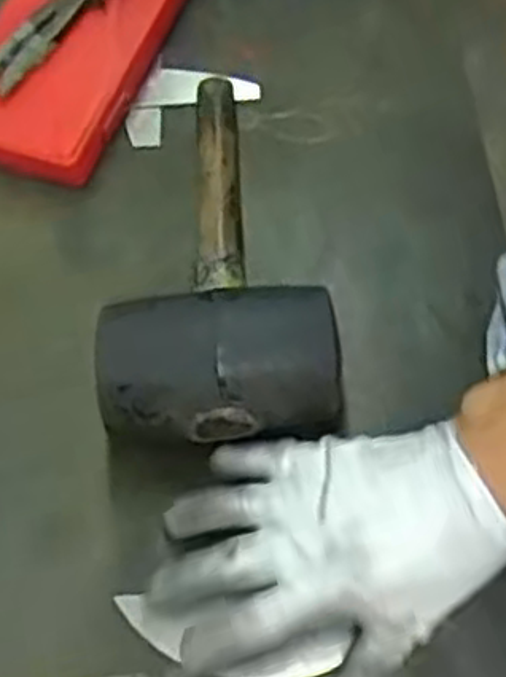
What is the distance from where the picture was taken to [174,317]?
1.620ft

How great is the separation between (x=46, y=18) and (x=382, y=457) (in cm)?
35.0

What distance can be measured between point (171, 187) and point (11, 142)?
0.312 ft

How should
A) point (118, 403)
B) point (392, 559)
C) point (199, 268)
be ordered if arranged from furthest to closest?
point (199, 268), point (118, 403), point (392, 559)

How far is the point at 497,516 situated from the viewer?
42.3 centimetres

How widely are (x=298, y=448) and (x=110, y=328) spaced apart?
0.11 m

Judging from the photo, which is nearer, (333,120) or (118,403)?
(118,403)

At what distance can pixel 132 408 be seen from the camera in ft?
1.58

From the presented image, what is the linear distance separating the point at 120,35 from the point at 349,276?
220mm

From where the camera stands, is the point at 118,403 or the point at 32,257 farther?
the point at 32,257

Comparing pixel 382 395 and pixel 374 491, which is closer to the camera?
pixel 374 491

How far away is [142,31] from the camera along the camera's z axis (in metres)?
0.64

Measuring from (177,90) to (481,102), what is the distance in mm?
195

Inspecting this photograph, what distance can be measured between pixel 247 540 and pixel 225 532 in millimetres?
26

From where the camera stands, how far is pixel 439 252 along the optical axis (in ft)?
1.90

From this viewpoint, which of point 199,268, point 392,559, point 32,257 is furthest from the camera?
point 32,257

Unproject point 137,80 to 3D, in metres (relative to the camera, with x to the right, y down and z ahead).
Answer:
(-0.073, -0.163, 0.632)

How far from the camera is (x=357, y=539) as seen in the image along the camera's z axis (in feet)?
1.43

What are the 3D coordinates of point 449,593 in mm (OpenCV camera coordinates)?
(84, 107, 435)

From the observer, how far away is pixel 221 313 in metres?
0.49

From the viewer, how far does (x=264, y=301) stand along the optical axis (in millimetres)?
497

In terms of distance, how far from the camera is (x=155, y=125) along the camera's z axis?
0.63 m

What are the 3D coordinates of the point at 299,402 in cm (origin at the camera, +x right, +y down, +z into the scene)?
(2.3, 3.0, 48.9)
